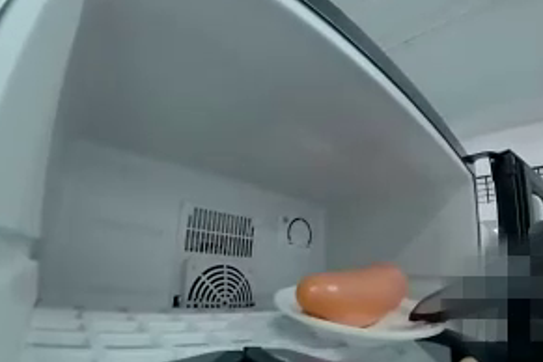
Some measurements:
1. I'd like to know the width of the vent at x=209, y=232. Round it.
About 5 cm
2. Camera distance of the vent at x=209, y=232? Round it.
About 30 cm
